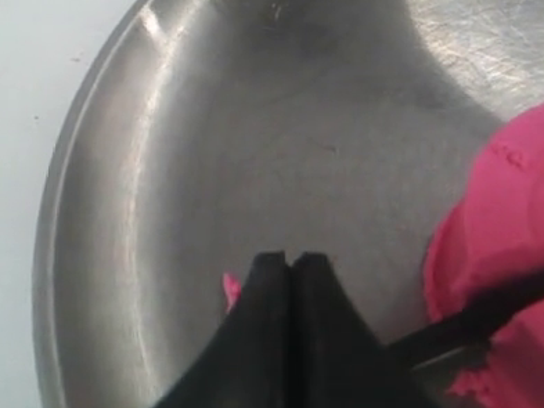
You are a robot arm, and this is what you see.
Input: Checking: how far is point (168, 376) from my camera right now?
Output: 14.4 cm
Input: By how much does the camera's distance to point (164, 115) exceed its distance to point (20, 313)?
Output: 2.6 cm
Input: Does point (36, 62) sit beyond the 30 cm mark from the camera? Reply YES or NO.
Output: NO
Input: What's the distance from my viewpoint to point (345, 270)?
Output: 15.8 cm
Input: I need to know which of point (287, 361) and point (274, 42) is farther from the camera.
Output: Point (274, 42)
